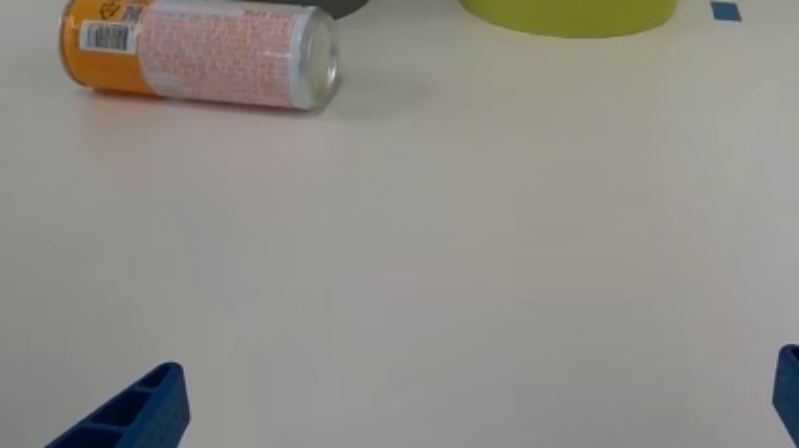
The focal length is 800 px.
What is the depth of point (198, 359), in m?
0.266
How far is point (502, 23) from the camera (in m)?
0.530
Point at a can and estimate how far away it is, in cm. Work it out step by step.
Location: (168, 47)
Endpoints: (194, 98), (202, 1)
Apparent size = √((202 − 194)² + (98 − 1)²) = 97 px
Physical size ≈ 5.0 cm
Distance = focal length × physical size ÷ apparent size = 800 × 5.0 ÷ 97 = 41.2 cm
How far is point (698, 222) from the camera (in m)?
0.343
